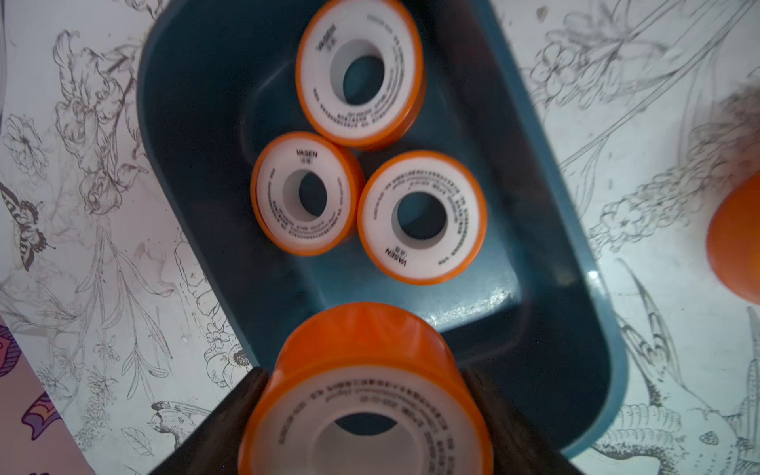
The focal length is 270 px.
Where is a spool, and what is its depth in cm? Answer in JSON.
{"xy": [354, 28], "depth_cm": 13.7}
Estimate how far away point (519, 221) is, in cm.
14.0
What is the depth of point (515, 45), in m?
0.144
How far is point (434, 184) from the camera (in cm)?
14.2
